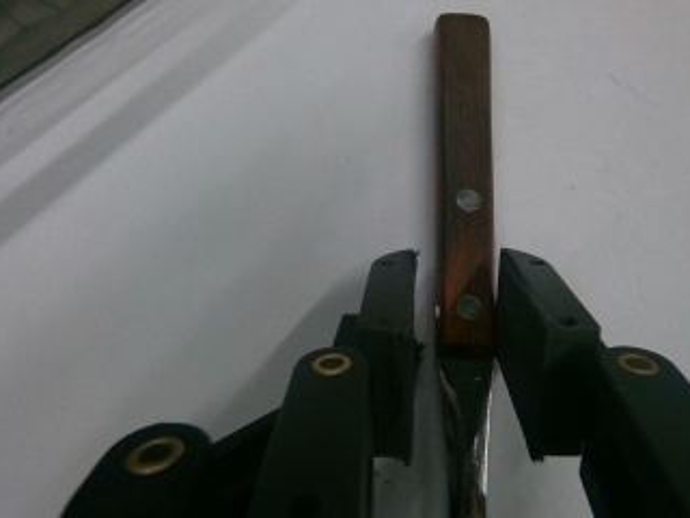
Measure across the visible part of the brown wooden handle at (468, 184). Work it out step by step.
Physical span ≈ 1.1 cm
Edges: (439, 184), (491, 184)
Apparent span = 491 − 439 = 52 px
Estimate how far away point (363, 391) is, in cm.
6.3
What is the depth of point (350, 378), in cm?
6.5
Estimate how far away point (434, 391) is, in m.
0.09
